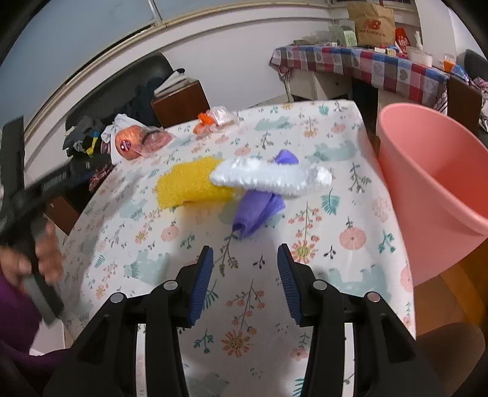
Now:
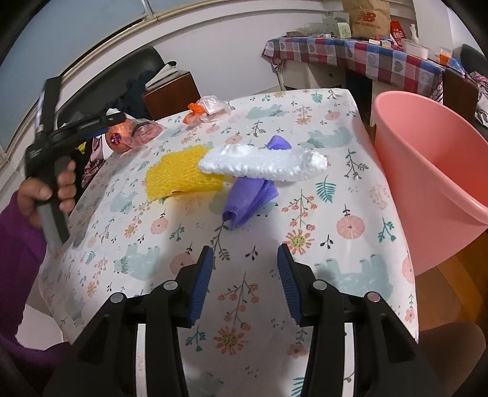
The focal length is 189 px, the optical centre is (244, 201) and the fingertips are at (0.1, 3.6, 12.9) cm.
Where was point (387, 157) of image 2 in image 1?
[390, 170]
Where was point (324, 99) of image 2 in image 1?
[330, 112]
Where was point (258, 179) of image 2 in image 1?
[267, 192]
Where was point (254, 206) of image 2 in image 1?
[262, 217]
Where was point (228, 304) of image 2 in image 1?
[236, 309]
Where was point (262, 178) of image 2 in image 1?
[270, 191]
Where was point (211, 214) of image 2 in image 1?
[221, 224]
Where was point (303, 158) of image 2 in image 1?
[309, 174]
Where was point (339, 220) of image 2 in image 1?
[342, 232]
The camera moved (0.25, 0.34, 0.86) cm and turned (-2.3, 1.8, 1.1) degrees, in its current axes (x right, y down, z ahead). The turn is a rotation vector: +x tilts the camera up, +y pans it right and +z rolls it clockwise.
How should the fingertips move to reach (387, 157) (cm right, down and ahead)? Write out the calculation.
In image 1: (390, 170)
Lens distortion: too large to triangulate
Estimated depth ≈ 13.6 cm
Right of the camera ≈ 13.4 cm
Down from the camera ≈ -4.1 cm
Offset = (right, down, depth) − fingertips = (13.4, -4.1, 13.6) − (0.1, 3.6, 12.9) = (13.3, -7.7, 0.7) cm
Would the fingertips close on that exact spot? no
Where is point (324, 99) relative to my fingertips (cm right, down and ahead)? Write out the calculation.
In image 1: (330, 112)
Lens distortion: too large to triangulate
Estimated depth ≈ 24.5 cm
Right of the camera ≈ 12.5 cm
Down from the camera ≈ -15.9 cm
Offset = (right, down, depth) − fingertips = (12.5, -15.9, 24.5) − (0.1, 3.6, 12.9) = (12.4, -19.5, 11.6) cm
Would the fingertips close on that exact spot? no
